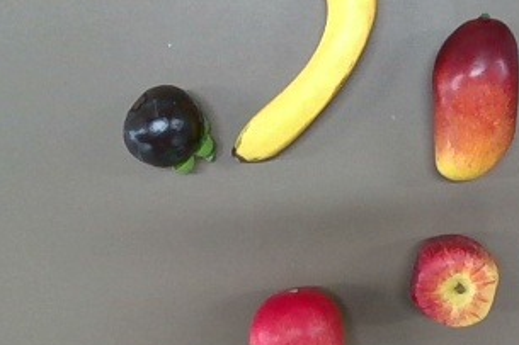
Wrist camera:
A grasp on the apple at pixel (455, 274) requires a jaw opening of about 0.062 metres.
